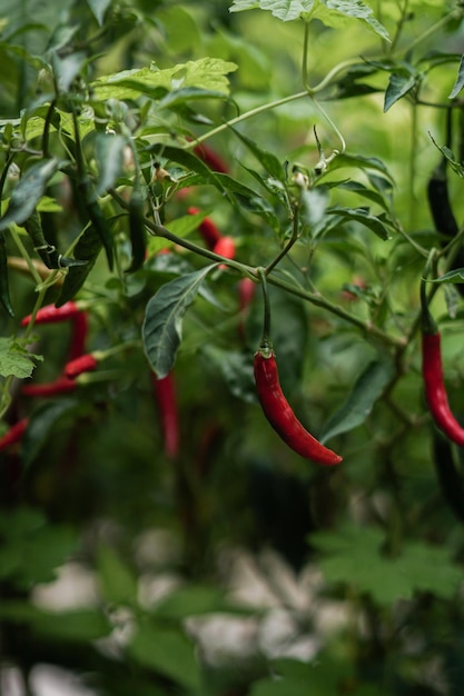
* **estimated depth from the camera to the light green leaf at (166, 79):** 714 mm
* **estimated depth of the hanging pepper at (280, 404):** 729 mm
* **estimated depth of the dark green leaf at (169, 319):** 703 mm
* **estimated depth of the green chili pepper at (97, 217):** 646 mm
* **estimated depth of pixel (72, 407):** 931 mm
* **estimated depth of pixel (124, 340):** 916 mm
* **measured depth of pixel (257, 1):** 734 mm
